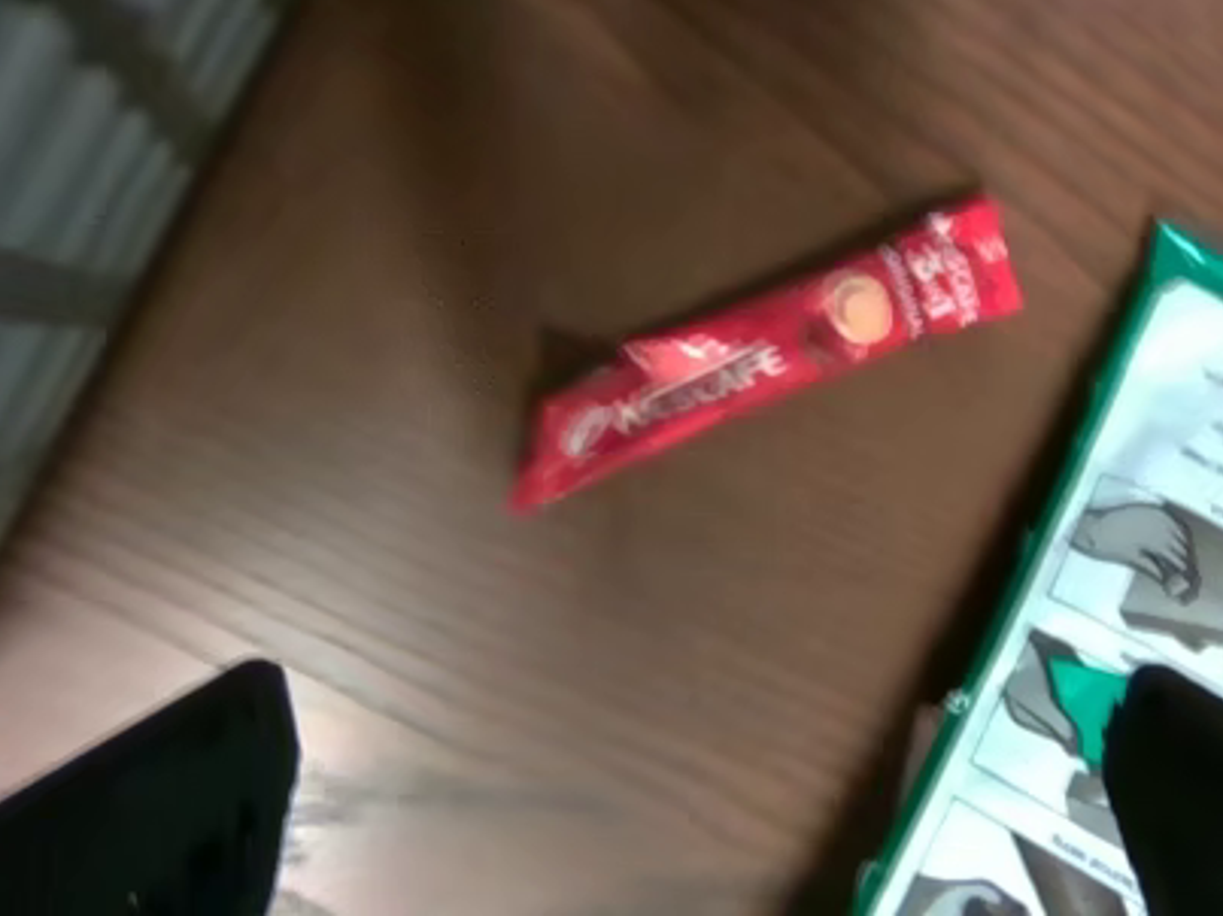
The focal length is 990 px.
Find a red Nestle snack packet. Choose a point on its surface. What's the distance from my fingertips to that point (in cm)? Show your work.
Where the fingertips would meet: pixel (685, 720), depth ~ 9.5 cm
Red Nestle snack packet: pixel (927, 283), depth ~ 27.0 cm
Ahead = object depth - fingertip depth = 27.0 - 9.5 = 17.5 cm
Right of the fingertips ~ 6.4 cm
Down from the fingertips ~ -5.8 cm
Total distance = sqrt(ahead**2 + right**2 + down**2) = sqrt(17.5**2 + 6.4**2 + (-5.8)**2) = 19.5 cm
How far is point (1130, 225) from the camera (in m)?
0.301
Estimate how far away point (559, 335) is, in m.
0.261
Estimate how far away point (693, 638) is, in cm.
26.6
